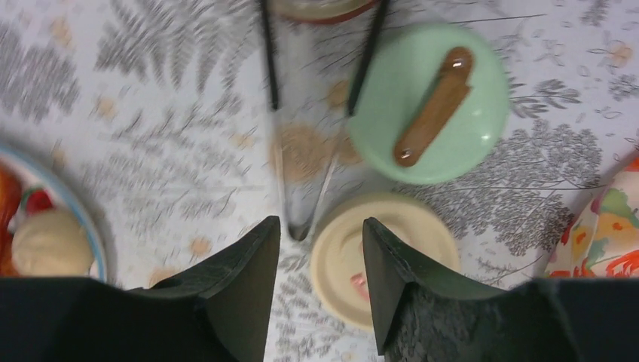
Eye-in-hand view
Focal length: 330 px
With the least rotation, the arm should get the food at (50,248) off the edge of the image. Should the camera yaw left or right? right
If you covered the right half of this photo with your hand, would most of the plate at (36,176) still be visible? yes
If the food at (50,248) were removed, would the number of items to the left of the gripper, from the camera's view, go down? yes
